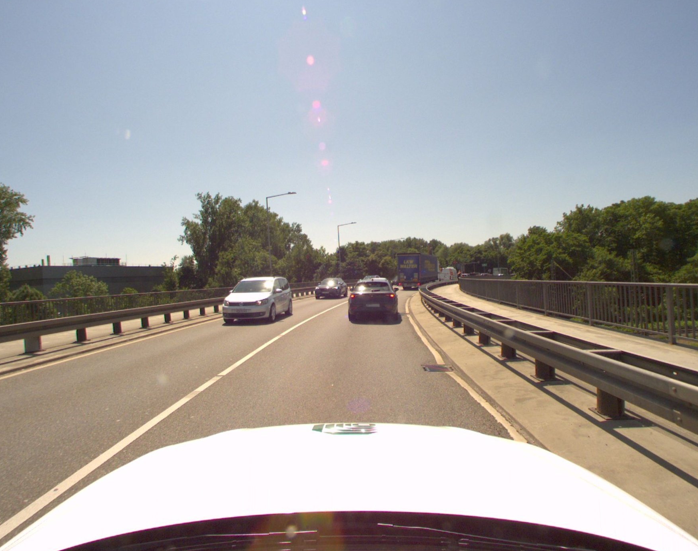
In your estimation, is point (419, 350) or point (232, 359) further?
point (419, 350)

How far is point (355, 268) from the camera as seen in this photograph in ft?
247

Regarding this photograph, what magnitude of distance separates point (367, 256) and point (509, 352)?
73570 mm

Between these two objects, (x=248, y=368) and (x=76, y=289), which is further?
(x=76, y=289)

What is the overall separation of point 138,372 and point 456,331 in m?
6.84

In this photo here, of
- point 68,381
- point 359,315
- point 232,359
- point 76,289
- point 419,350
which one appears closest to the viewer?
point 68,381

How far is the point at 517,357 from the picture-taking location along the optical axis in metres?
6.31

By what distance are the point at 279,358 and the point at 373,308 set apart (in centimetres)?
573

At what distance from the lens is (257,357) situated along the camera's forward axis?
738cm

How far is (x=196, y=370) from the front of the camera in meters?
6.41

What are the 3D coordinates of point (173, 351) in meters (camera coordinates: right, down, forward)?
(-3.84, 1.62, 8.34)

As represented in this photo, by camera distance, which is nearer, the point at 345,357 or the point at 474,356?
the point at 474,356

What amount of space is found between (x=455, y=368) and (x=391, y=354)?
1551 millimetres

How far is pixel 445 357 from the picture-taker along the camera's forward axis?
7.15 metres

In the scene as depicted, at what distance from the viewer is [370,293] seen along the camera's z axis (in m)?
12.7

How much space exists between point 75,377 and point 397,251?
125ft

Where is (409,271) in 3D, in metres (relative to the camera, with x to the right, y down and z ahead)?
(6.55, -0.44, 42.33)

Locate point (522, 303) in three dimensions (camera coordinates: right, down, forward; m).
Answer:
(5.84, 0.94, 13.32)

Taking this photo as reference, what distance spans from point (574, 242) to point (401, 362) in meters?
86.5

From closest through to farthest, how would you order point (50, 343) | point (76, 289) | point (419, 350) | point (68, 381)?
point (68, 381) < point (419, 350) < point (50, 343) < point (76, 289)

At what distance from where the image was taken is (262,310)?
13532 mm

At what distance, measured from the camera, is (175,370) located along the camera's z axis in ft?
21.4

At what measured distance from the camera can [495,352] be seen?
6825 millimetres
